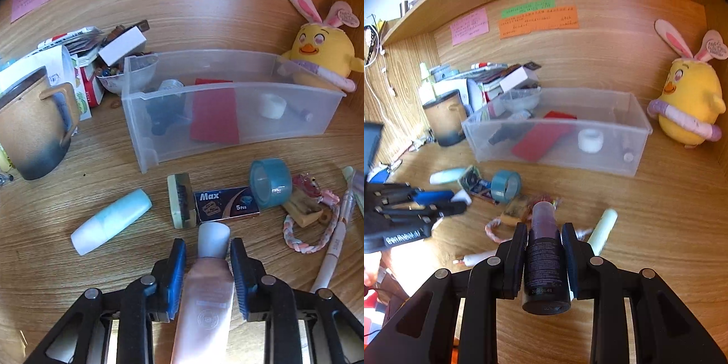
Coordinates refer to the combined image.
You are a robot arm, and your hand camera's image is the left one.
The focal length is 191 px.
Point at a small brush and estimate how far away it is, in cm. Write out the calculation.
Location: (180, 200)
Edges: (177, 173), (186, 228)
Span in pixels = sqrt((186 - 177)^2 + (228 - 173)^2) = 56 px
True span: about 4.1 cm
Distance from the camera = focal length * true span / span in pixels = 191 * 4.1 / 56 = 14.0 cm
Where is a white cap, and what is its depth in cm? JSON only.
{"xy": [214, 240], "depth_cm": 11.6}
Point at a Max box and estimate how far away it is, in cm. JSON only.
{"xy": [226, 203], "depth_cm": 14.8}
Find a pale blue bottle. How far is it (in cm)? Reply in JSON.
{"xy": [113, 220], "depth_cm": 12.8}
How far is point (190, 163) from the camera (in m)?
0.183
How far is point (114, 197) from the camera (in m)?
0.154
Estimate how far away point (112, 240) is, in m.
0.131
